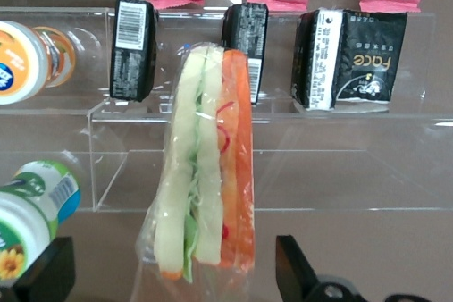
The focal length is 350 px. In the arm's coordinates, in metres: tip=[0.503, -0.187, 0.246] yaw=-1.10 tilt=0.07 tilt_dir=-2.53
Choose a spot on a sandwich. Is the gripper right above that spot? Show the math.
Sandwich: at (203, 166)
Where the gripper would land: (179, 225)
Gap right in the picture ~ 0.012 m
Gap up in the picture ~ 0.021 m
Picture right, in the arm's axes = (cos(yaw), sin(yaw)) = (cos(-1.10), sin(-1.10)) = (0.454, -0.891)
Picture up, in the arm's axes = (-sin(yaw), cos(yaw)) = (0.891, 0.454)
Move = gap right * picture right + gap up * picture up = 0.012 * (0.454, -0.891) + 0.021 * (0.891, 0.454) = (0.024, -0.001) m
Goal = tip + move = (0.503, -0.187) + (0.024, -0.001) = (0.527, -0.188) m
Length of the move = sqrt(0.024**2 + (-0.001)**2) = 0.024 m
Lined up (within 0.02 m)? 0.024 >= 0.02, so no
